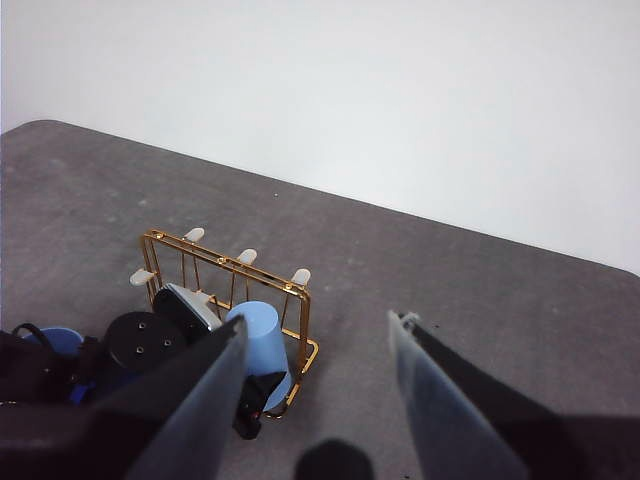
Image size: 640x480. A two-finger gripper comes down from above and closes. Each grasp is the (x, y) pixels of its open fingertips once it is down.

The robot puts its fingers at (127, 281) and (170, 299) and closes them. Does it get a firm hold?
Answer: Yes

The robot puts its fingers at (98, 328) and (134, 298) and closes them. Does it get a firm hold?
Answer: No

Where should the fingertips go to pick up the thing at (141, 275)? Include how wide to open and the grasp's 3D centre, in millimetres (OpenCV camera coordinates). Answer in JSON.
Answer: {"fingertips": [[123, 298], [169, 291]], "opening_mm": 51, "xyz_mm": [-214, 66, 534]}

